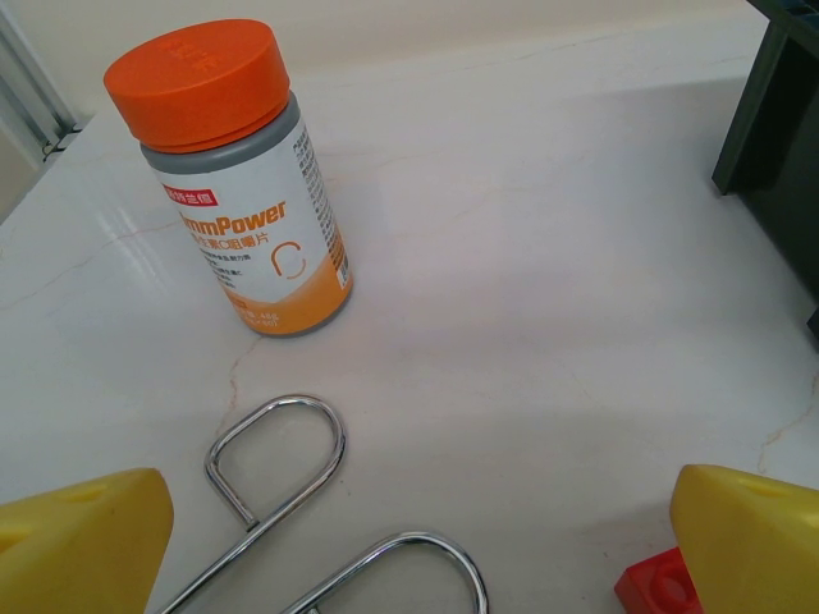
Which side of the image has the small red studded brick at <652, 591> in it, left or right? Answer: right
For a narrow frame that holds only half the photo, left or right, which half should go in so the small red studded brick at <652, 591> is included? Answer: right
Within the frame, could more equal-width items be lined up side by side to the left of the orange cap at <202, 90> than to its right? Answer: no
From the wrist camera's view, if the gripper slides right, is it moving away from or toward the orange cap at <202, 90>? Answer: away from
